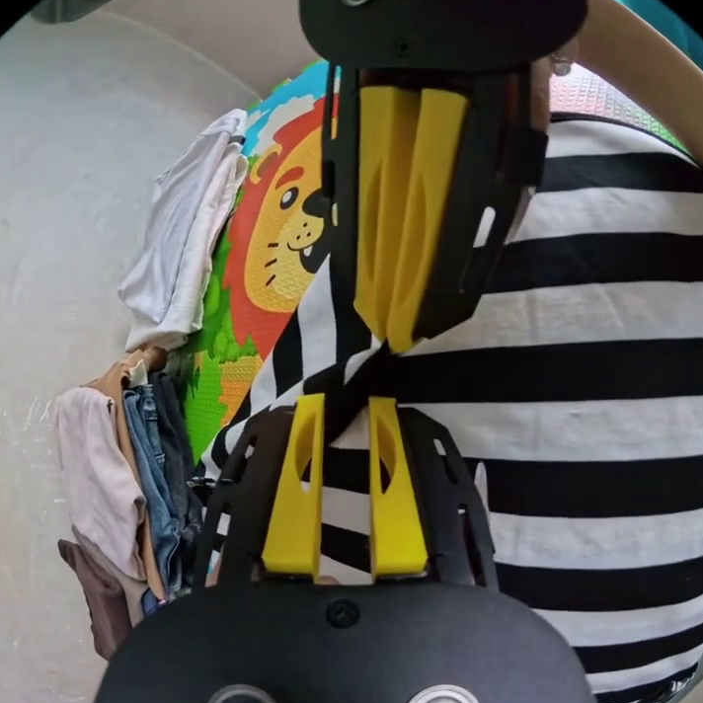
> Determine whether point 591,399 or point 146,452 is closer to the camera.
Point 591,399
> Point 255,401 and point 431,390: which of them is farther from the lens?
Point 255,401
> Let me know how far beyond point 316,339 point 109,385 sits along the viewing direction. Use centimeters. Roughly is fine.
8 cm
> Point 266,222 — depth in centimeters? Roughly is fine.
37 cm
